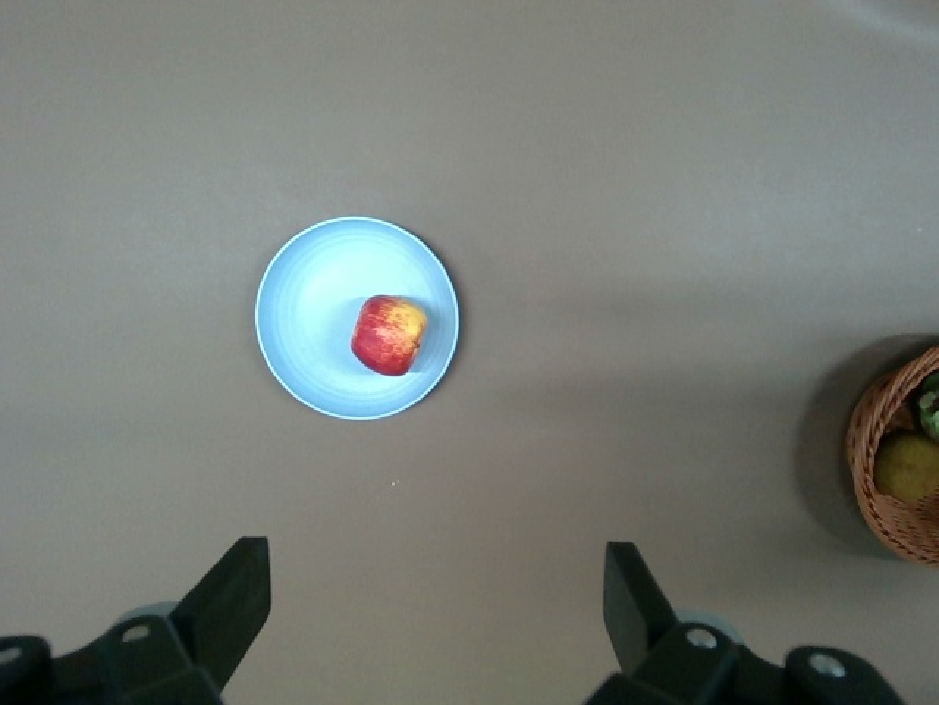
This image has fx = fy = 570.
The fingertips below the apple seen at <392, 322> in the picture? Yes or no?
Yes.
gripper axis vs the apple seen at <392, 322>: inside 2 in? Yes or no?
No
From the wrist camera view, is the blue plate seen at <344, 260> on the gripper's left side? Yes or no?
Yes
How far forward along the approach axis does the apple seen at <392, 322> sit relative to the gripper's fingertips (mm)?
Roughly 353 mm ahead of the tips.
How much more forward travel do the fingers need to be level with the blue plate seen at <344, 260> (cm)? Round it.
42 cm along the approach axis.
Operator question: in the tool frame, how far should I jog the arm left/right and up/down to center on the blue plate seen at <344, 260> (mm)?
It's 120 mm to the left and 124 mm up in the gripper's frame.
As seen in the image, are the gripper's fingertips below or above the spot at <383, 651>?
In the image, the gripper's fingertips are above the spot at <383, 651>.
